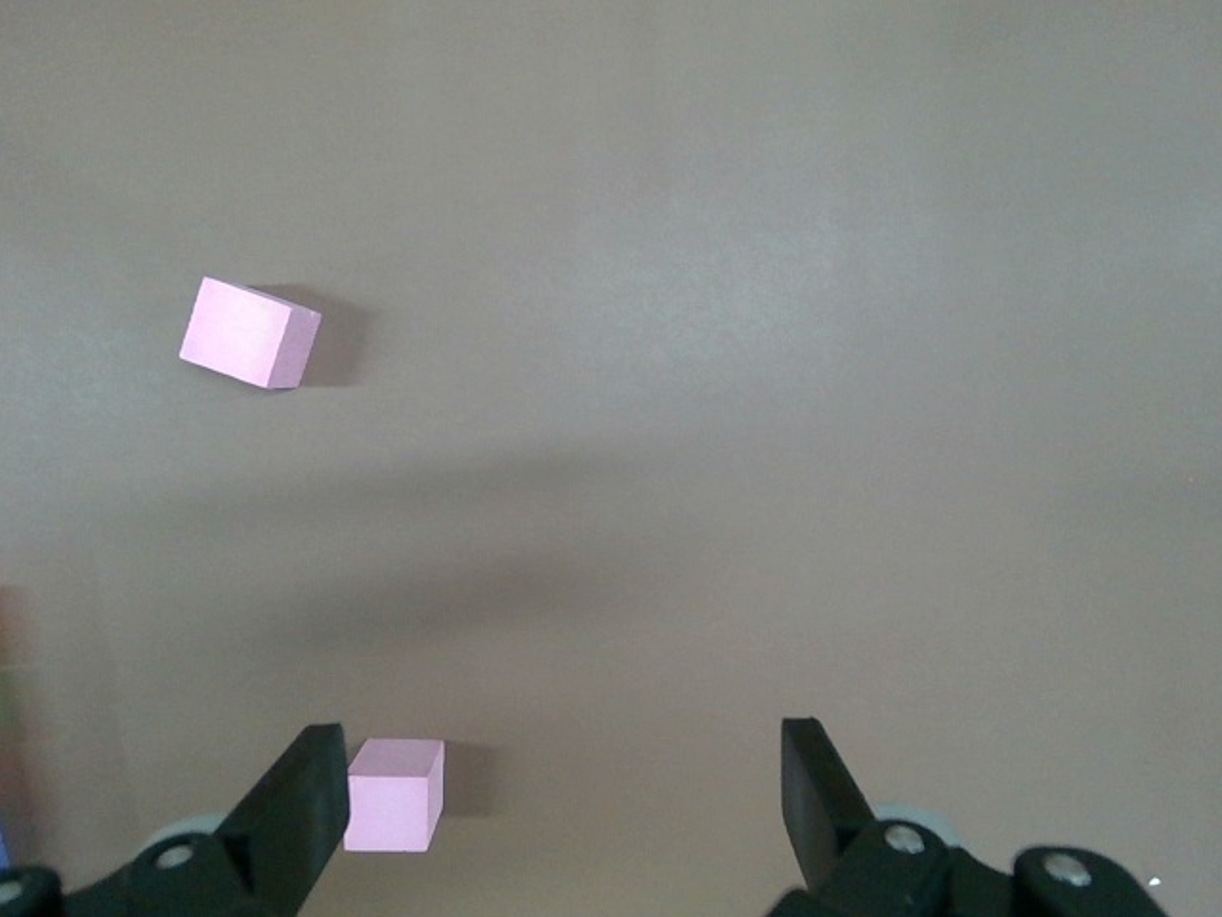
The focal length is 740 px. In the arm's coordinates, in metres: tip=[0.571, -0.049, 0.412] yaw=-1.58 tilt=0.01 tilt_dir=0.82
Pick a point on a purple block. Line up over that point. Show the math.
Purple block: pixel (252, 335)
Going straight down, the gripper lands at: (600, 480)
Gap right in the picture ~ -0.234 m
Gap up in the picture ~ 0.111 m
Picture right, in the arm's axes = (cos(yaw), sin(yaw)) = (cos(-1.58), sin(-1.58)) = (-0.009, -1.000)
Picture up, in the arm's axes = (-sin(yaw), cos(yaw)) = (1.000, -0.009)
Move = gap right * picture right + gap up * picture up = -0.234 * (-0.009, -1.000) + 0.111 * (1.000, -0.009) = (0.113, 0.233) m
New position = tip + move = (0.571, -0.049) + (0.113, 0.233) = (0.684, 0.184) m
Length of the move = sqrt(0.113**2 + 0.233**2) = 0.259 m
Lined up before moving (within 0.02 m)? 0.259 >= 0.02, so no
